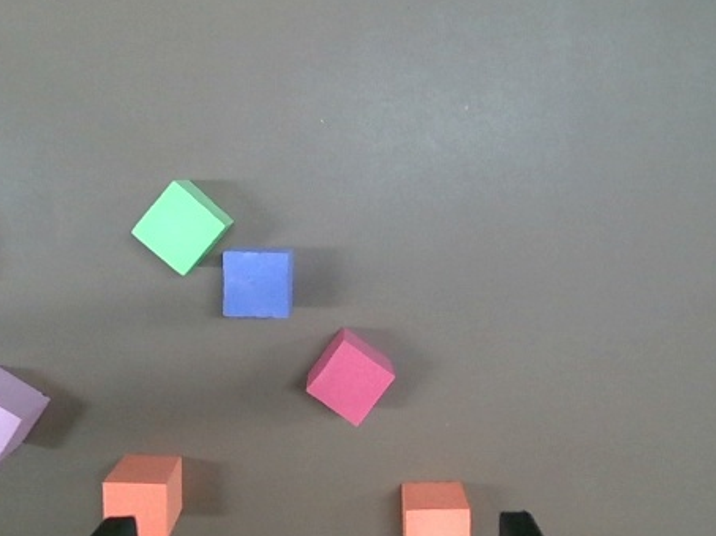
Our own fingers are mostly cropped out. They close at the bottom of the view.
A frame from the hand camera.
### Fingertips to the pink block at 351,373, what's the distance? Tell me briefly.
Approximately 0.392 m.

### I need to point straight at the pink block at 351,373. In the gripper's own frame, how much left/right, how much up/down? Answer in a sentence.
Move the gripper 0.006 m to the right and 0.055 m down.

